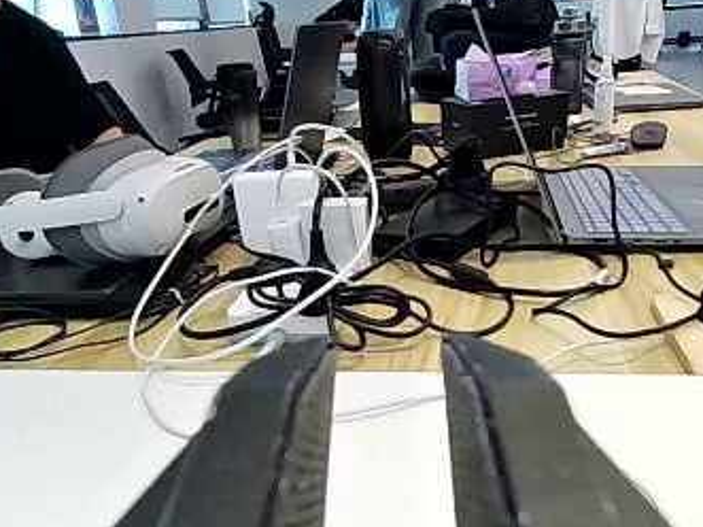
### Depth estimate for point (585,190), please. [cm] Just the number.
77.9

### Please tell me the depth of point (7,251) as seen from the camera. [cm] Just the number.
72.5

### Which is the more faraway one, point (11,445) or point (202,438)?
point (11,445)

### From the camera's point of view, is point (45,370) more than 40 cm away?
yes

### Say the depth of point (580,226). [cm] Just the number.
66.1

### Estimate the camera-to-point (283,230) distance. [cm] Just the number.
57.5

